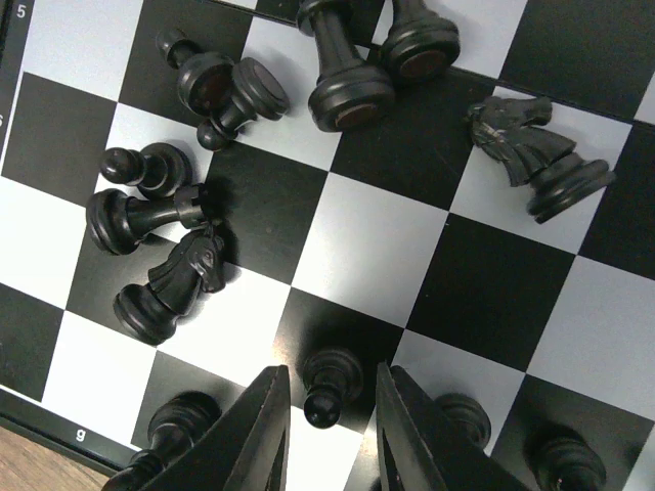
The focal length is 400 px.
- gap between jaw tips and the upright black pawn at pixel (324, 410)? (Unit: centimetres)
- 1 cm
